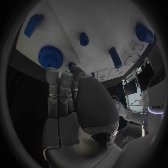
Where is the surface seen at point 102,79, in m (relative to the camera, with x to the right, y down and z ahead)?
(0.121, -0.020, 0.273)

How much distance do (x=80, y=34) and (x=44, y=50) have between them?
0.07m

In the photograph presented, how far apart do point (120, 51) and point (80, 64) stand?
13.1 cm

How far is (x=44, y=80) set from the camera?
0.18 meters

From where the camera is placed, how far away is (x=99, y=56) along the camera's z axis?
0.10m

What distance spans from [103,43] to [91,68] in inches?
3.85

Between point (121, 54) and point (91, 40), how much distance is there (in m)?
0.12

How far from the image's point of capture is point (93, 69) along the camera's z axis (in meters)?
0.18

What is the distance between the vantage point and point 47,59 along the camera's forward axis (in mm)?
73

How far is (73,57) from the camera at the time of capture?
0.370 ft

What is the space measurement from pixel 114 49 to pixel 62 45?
0.11 meters

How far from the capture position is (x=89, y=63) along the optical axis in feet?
0.40

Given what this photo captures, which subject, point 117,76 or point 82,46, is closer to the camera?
point 82,46

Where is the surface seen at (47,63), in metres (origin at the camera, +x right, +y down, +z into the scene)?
(-0.076, -0.036, 0.080)

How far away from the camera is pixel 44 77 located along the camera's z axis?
0.542 ft

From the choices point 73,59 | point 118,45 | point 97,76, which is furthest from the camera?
point 97,76

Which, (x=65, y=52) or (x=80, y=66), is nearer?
(x=65, y=52)

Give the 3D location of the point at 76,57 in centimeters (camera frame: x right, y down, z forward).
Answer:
(-1.6, -5.5, 11.5)

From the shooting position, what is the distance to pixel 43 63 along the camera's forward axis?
0.248ft

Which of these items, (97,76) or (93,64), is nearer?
(93,64)

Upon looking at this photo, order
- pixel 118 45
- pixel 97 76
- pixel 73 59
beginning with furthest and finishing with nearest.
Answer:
1. pixel 97 76
2. pixel 73 59
3. pixel 118 45

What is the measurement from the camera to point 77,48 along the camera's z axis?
0.08 m

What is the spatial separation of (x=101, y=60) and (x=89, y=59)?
0.04m
